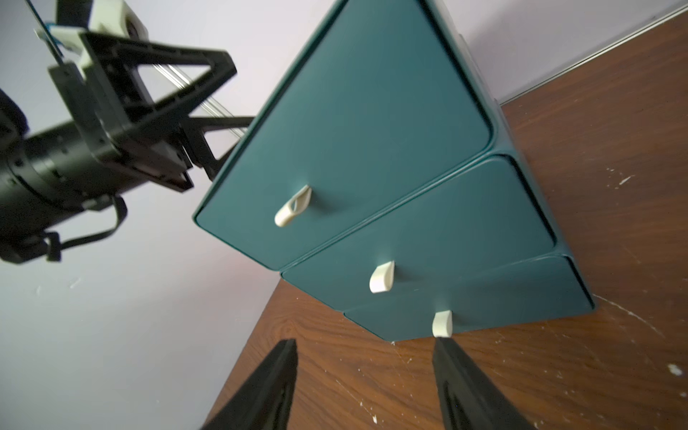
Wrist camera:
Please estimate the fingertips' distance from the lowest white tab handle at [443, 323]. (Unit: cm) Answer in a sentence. I estimate 11.7 cm.
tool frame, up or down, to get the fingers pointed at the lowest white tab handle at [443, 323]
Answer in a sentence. The gripper should go down.
